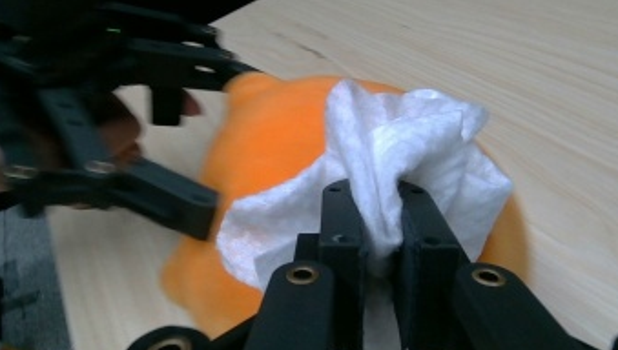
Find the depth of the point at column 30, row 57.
Roughly 0.161m from the viewpoint.

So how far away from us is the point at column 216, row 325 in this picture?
Maybe 0.121m.

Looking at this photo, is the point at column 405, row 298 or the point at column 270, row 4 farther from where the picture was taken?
The point at column 270, row 4 is further.

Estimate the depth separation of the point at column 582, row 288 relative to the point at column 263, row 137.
Looks like 0.033m.

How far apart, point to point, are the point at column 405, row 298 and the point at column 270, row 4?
0.479m or so.

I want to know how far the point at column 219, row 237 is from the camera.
Close to 0.114m.

